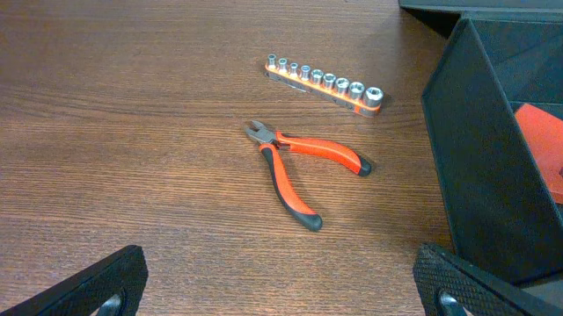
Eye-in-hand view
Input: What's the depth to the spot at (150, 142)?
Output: approx. 251 mm
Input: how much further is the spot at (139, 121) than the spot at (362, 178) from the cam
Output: approx. 37 mm
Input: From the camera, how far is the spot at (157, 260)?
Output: approx. 196 mm
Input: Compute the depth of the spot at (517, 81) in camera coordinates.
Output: approx. 233 mm
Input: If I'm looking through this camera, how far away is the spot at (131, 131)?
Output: approx. 259 mm
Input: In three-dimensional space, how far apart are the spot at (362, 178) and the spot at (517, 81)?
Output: approx. 153 mm
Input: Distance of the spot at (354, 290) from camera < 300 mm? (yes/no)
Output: yes
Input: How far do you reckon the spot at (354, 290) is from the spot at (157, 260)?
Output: approx. 134 mm
